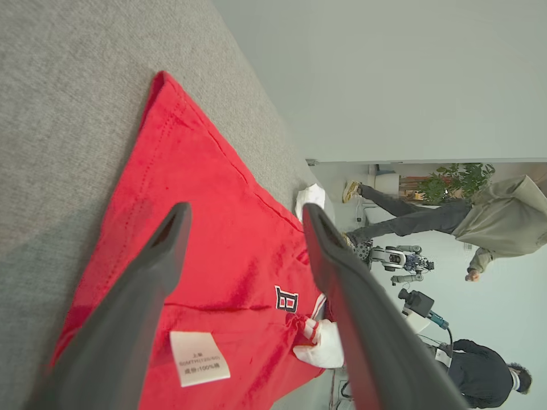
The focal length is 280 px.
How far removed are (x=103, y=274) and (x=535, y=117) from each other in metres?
0.77

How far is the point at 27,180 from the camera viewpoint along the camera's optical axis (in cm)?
8.1

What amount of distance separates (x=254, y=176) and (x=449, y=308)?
3.01 meters

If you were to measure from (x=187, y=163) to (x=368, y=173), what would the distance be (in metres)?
3.69

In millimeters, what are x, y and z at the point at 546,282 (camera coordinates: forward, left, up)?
(2461, -2224, -636)

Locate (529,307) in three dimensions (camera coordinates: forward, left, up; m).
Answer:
(2.455, -2.084, -0.839)

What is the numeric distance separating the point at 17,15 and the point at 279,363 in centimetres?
30.9

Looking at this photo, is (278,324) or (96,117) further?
(278,324)

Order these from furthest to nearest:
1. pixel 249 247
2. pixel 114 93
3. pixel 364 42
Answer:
pixel 364 42 > pixel 249 247 > pixel 114 93

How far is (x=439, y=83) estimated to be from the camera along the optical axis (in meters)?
0.55

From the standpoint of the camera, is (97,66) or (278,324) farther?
(278,324)

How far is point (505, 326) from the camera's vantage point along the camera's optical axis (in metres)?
2.48

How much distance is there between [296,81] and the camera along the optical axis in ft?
2.01

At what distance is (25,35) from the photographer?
0.08 m

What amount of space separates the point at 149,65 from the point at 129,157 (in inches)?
1.96

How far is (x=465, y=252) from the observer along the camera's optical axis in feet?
8.96

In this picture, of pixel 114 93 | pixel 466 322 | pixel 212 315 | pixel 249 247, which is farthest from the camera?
pixel 466 322

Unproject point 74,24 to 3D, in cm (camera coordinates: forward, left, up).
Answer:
(9.4, 7.6, 7.0)

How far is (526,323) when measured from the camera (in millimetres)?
2437

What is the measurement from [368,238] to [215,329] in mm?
2633

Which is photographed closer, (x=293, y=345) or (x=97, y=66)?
(x=97, y=66)

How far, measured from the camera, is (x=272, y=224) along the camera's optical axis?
0.873 feet

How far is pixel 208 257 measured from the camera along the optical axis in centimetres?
17.8
